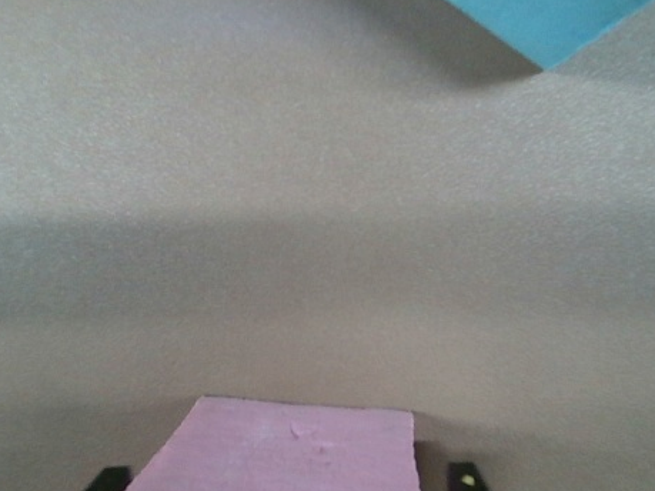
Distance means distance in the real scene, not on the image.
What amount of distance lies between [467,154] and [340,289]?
0.05 metres

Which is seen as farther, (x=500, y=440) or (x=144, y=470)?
(x=500, y=440)

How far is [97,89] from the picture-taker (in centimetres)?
15.7

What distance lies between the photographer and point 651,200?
14.8cm

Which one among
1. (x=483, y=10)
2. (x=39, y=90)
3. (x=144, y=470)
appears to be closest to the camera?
(x=144, y=470)

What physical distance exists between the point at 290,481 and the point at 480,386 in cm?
6.7

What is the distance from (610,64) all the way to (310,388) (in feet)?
0.39

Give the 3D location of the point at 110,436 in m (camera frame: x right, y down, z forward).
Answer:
(-0.067, 0.059, 0.166)

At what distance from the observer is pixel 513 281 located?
6.00 inches

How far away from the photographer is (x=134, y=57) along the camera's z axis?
6.12 inches

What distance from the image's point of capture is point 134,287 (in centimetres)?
16.1

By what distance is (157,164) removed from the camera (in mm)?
158

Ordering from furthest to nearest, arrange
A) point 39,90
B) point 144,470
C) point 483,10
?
point 39,90, point 483,10, point 144,470

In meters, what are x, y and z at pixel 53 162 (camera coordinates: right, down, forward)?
(-0.079, -0.024, 0.160)

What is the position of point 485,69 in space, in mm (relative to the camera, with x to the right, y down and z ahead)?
(42, -46, 148)

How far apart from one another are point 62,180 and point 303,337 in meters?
0.08

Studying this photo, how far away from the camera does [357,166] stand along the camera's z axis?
153 mm

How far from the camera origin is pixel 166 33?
15.4cm

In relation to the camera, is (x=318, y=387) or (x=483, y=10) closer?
(x=483, y=10)

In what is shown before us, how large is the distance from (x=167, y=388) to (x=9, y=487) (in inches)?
2.50

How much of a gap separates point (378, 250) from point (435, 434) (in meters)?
0.06

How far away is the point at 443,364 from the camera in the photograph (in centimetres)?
15.6

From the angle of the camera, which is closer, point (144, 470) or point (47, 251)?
point (144, 470)
